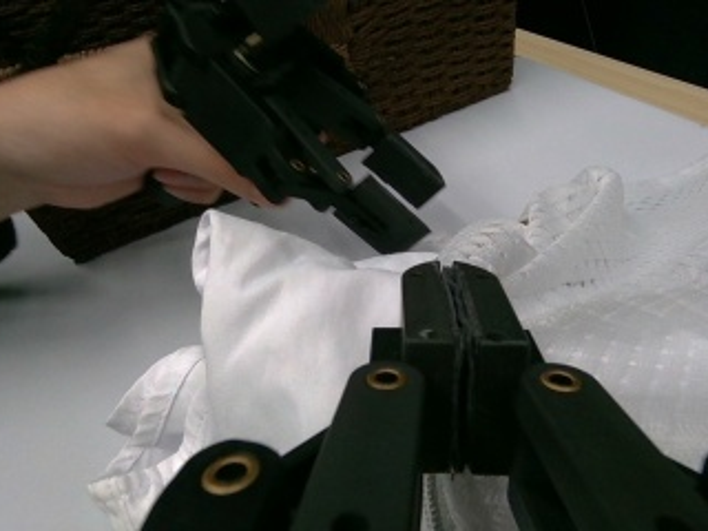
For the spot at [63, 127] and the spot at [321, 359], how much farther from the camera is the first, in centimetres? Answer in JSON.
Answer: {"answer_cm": 9.0}
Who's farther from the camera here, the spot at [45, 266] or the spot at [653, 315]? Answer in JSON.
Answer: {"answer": "spot at [45, 266]"}
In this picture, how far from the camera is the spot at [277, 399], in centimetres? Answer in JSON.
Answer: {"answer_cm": 13.2}
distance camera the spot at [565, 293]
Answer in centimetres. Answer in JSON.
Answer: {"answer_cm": 22.3}
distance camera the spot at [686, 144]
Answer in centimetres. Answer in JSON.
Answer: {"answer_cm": 31.3}
